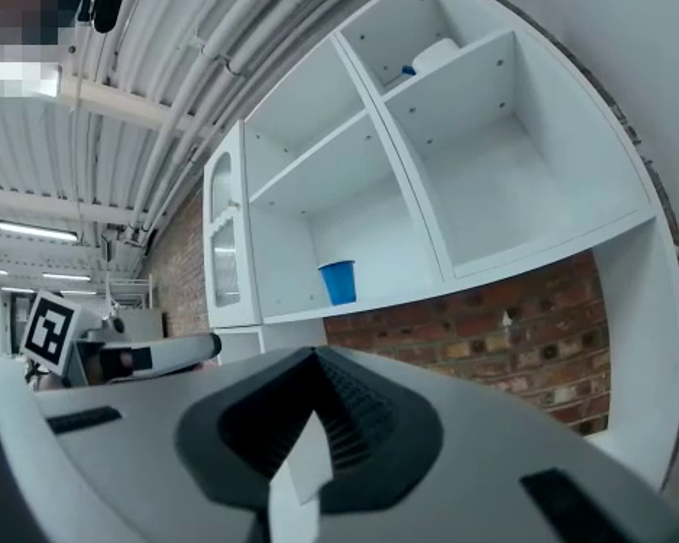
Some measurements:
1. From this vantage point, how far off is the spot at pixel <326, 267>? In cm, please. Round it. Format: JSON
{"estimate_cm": 40}
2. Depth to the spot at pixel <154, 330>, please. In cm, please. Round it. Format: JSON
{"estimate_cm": 201}
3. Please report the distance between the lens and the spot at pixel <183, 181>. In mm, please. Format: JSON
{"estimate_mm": 1583}
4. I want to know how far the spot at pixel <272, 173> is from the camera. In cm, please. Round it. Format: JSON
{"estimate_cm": 66}
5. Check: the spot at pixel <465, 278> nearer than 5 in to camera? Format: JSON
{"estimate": false}
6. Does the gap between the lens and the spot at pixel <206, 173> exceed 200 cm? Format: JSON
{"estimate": false}
